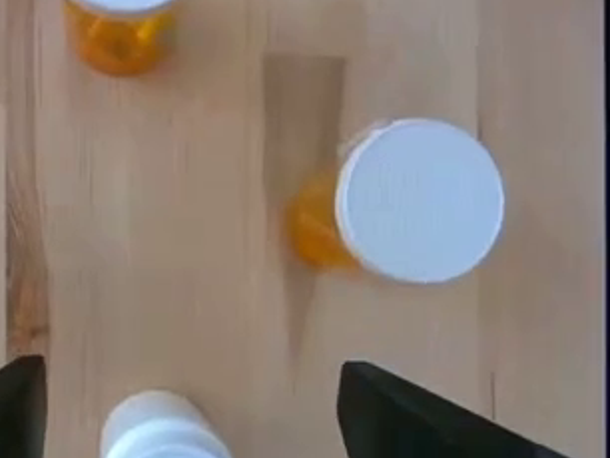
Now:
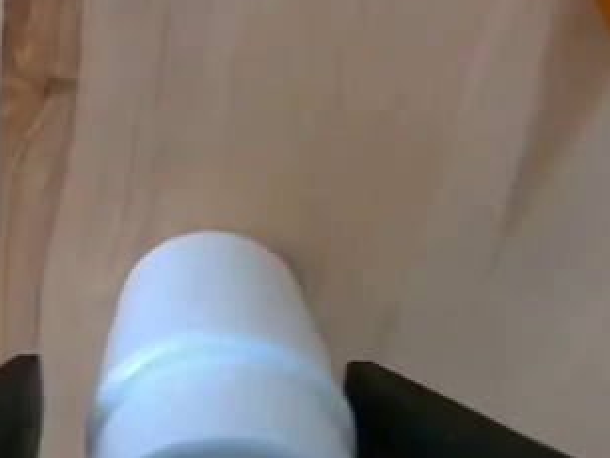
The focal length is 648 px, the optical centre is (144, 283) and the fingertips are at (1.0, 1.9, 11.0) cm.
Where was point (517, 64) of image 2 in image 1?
[270, 288]
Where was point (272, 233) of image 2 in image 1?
[175, 389]
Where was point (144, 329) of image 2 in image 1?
[114, 435]
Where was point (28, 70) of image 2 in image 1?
[22, 325]
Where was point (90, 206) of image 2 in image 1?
[65, 393]
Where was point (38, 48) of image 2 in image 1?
[26, 313]
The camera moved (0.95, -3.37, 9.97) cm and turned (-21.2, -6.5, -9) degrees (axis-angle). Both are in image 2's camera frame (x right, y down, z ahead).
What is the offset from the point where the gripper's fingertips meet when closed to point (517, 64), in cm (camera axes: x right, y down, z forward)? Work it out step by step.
Same point in image 1: (270, 288)
Lens distortion: small
Corrected for the turn = (270, 288) rotated by (21.2, 6.5, 9) degrees = (377, 63)
Parallax in x = 377 − 517 = -140 px
Pixels from centre = 377 − 144 = 233 px
Depth = (focal length × move right − pixels from centre × move ahead) / parallax = (648 × 0.95 − 233 × 9.97) / (-140) = (615.6 − 2323.01) / (-140) = -1707.41 / (-140) = 12.2 cm
Right of the camera = (x − centre x) × depth / focal length = (517 − 144) × 12.2 / 648 = 7.0 cm
Down from the camera = (y − centre y) × depth / focal length = (64 − 283) × 12.2 / 648 = -4.1 cm
Offset = (right, down, depth) − fingertips = (7.0, -4.1, 12.2) − (1.0, 1.9, 11.0) = (6.0, -6.0, 1.2) cm
Between the fingers? no
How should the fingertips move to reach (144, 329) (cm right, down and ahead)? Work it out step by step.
Same point in image 1: (114, 435)
Lens distortion: small
Corrected for the turn = (114, 435) rotated by (21.2, 6.5, 9) degrees = (184, 192)
Parallax in y = 192 − 329 = -137 px
Pixels from centre = 192 − 283 = -91 px
Depth = (focal length × move down − pixels from centre × move ahead) / parallax = (648 × (-3.37) − (-91) × 9.97) / (-137) = (-2183.76 − (-907.27)) / (-137) = -1276.49 / (-137) = 9.3 cm
Right of the camera = (x − centre x) × depth / focal length = (144 − 144) × 9.3 / 648 = 0.0 cm
Down from the camera = (y − centre y) × depth / focal length = (329 − 283) × 9.3 / 648 = 0.7 cm
Offset = (right, down, depth) − fingertips = (0.0, 0.7, 9.3) − (1.0, 1.9, 11.0) = (-1.0, -1.2, -1.7) cm
Between the fingers? maybe
